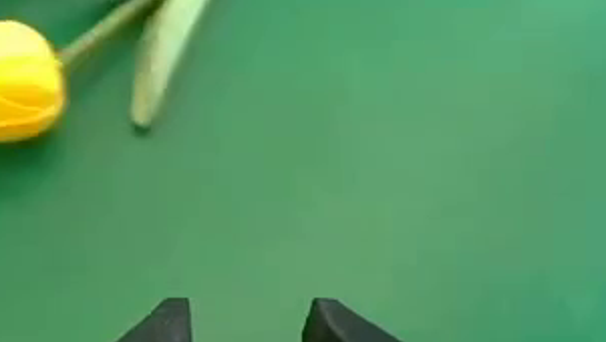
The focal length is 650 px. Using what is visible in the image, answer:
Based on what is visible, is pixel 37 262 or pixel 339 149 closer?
pixel 37 262

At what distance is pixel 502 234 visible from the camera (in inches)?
9.08

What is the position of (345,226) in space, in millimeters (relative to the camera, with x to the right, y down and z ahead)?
(13, 18, 215)

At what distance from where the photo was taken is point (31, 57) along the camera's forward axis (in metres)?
0.178

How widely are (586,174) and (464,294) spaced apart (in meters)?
0.073

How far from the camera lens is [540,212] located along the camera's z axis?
0.240 metres

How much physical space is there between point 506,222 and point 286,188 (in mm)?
75

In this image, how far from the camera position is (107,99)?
0.696 feet

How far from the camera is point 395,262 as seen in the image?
214mm

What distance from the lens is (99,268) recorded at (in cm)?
18.4

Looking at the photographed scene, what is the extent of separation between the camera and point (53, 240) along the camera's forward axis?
0.184m

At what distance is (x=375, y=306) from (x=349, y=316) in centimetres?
11.2

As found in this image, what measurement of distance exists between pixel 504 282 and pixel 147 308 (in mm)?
114

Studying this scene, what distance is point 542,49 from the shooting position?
28.0 centimetres

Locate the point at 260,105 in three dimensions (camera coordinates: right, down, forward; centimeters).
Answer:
(-1.5, -2.2, 22.9)

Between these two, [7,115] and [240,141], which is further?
[240,141]

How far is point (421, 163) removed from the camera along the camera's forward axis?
23.6cm

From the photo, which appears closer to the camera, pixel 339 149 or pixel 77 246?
pixel 77 246

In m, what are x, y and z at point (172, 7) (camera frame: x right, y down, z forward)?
(-0.046, -0.057, 0.225)

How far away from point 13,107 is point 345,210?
10.8cm
